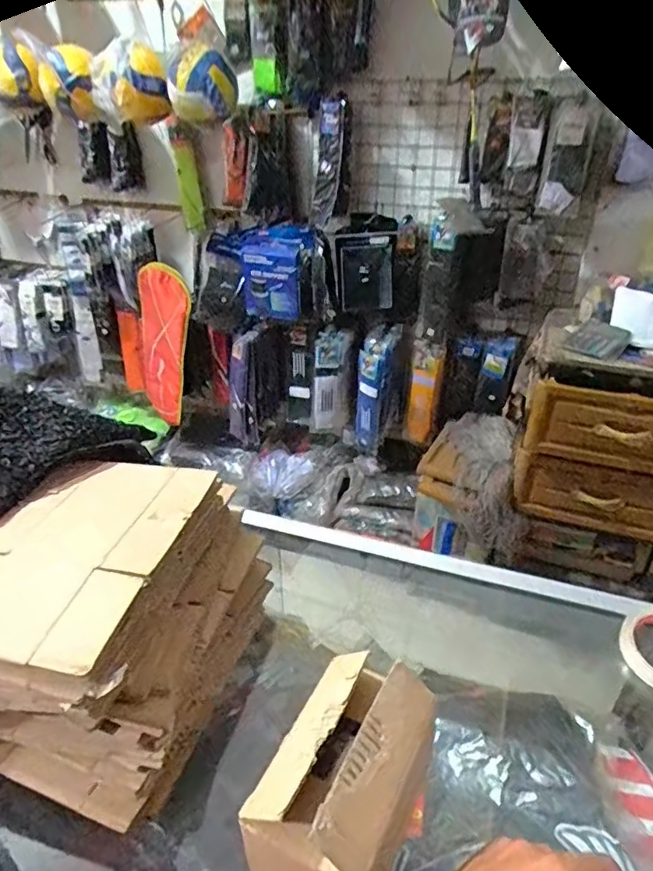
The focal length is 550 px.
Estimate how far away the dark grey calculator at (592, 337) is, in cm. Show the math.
Edges: (565, 328), (628, 346)
True size: about 16.2 cm
Apparent size = sqrt((628 - 565)^2 + (346 - 328)^2) = 66 px
Depth = focal length * true size / apparent size = 550 * 16.2 / 66 = 135.0 cm
